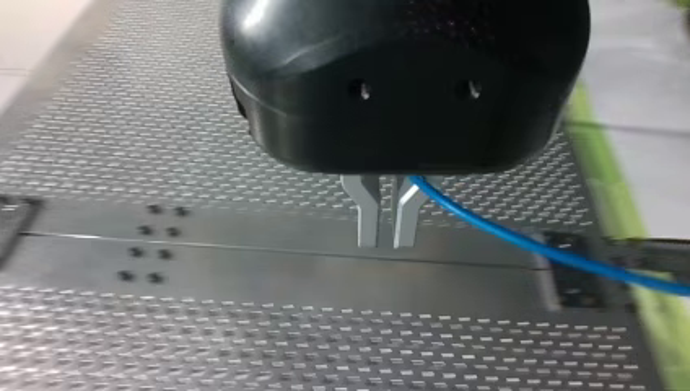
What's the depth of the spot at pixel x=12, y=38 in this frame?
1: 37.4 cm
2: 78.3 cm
2: 78.3 cm
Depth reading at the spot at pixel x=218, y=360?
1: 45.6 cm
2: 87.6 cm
1: 45.6 cm
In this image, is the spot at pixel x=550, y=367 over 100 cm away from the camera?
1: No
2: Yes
1: No
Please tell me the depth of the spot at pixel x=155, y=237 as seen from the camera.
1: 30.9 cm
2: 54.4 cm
2: 54.4 cm
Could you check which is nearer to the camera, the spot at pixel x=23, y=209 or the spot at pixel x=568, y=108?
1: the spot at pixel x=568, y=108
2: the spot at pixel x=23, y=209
2: the spot at pixel x=23, y=209
